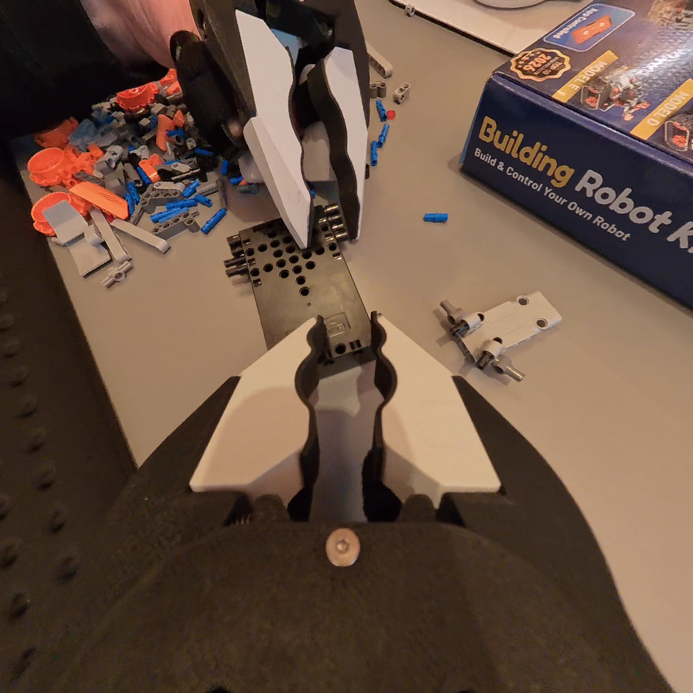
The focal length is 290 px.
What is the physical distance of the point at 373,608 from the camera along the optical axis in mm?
43

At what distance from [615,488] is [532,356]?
0.231 ft

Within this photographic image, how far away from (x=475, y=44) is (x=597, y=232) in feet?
0.812

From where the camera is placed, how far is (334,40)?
0.163 m

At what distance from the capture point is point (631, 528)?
131 millimetres

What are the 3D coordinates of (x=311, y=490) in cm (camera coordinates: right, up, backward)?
(-1.8, -7.4, -14.9)

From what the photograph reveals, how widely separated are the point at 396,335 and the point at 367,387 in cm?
5.9

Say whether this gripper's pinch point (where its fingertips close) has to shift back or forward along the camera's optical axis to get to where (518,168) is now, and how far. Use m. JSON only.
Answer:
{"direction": "forward", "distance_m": 0.032}

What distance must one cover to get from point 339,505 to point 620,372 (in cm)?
16.5

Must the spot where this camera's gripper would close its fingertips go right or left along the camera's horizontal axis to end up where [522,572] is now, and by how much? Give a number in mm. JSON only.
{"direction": "right", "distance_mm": 28}

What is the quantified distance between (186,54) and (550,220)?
0.764 feet

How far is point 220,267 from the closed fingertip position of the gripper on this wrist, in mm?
113

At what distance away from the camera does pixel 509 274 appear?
18.5 centimetres

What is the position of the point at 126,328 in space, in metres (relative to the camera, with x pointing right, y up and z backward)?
(-0.148, 0.012, -0.195)

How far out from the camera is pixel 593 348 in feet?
0.534

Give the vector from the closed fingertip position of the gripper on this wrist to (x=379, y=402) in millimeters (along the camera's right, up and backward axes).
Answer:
(18, -46, -10)

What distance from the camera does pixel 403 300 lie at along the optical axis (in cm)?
18.5

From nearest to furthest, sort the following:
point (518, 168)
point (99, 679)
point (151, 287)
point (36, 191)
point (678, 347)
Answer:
point (99, 679) < point (678, 347) < point (518, 168) < point (151, 287) < point (36, 191)

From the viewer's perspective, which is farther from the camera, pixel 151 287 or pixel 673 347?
pixel 151 287

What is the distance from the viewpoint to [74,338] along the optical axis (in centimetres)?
18.7

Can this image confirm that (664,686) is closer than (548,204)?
Yes

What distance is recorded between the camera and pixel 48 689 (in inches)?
1.51

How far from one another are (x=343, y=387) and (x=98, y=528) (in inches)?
5.18

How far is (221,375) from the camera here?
17.7 centimetres

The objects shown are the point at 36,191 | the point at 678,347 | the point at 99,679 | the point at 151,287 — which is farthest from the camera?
the point at 36,191

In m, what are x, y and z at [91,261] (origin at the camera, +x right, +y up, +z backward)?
(-0.188, 0.063, -0.215)
